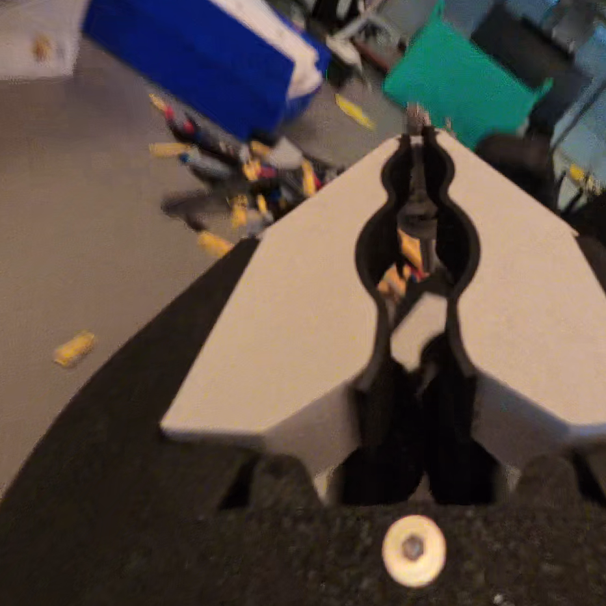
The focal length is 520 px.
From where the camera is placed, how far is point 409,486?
237 mm

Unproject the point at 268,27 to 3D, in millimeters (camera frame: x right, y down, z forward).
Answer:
(-45, -339, 614)

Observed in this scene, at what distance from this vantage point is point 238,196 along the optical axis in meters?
0.42

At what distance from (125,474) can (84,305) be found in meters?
0.22

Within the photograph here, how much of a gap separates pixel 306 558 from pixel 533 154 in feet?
0.81

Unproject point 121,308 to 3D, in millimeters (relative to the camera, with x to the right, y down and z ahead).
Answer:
(-83, -2, 286)

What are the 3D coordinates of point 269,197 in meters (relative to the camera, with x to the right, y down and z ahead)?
(-0.024, -0.087, 0.428)

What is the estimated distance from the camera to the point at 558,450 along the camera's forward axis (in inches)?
2.53

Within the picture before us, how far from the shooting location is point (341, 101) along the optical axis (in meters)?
0.89

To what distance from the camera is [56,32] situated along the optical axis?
40.1 cm

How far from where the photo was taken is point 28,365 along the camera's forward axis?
9.50 inches

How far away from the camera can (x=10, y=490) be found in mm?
73

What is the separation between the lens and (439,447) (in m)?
0.24

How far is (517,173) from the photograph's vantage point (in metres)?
0.26
